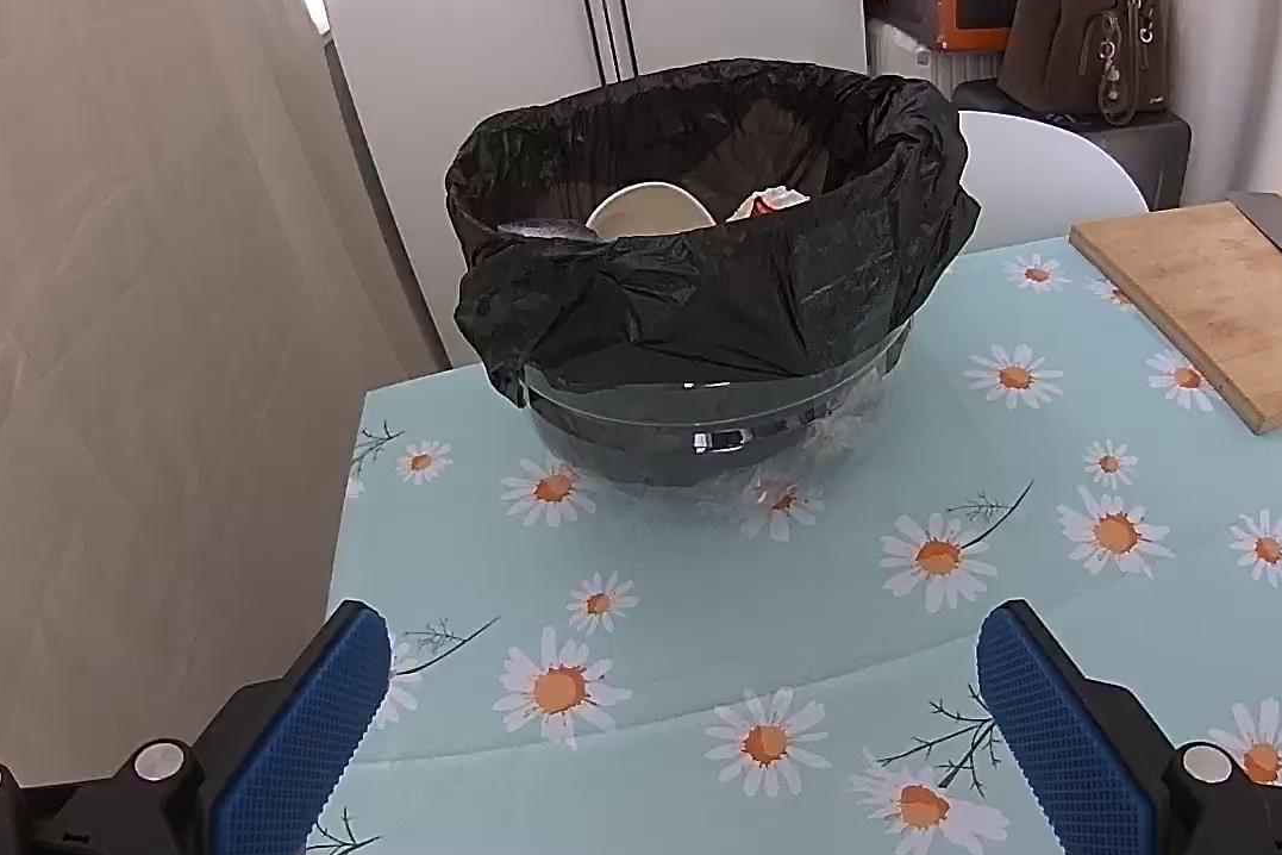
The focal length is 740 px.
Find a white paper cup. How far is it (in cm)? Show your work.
Location: (652, 205)
Edge pixels: (592, 212), (703, 205)
Size in the image = sqrt((703 - 592)^2 + (212 - 205)^2) = 111 px
Real size: about 6.4 cm
Distance from the camera = focal length * real size / size in the image = 740 * 6.4 / 111 = 42.7 cm
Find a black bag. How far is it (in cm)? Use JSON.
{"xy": [777, 295], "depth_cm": 28.2}
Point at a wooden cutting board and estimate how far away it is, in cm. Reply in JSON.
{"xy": [1280, 344], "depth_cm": 40.7}
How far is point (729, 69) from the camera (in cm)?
43.3
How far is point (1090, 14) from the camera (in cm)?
87.1
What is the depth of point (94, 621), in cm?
38.1
